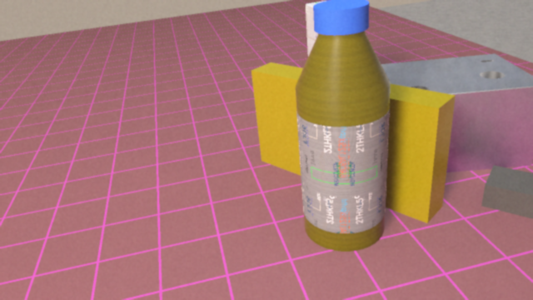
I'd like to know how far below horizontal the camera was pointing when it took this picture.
28 degrees

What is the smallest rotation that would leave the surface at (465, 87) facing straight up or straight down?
0 degrees

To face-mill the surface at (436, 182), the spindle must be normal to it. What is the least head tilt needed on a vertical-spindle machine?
90 degrees

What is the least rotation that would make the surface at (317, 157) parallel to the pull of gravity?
0 degrees

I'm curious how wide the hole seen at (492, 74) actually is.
0.018 m

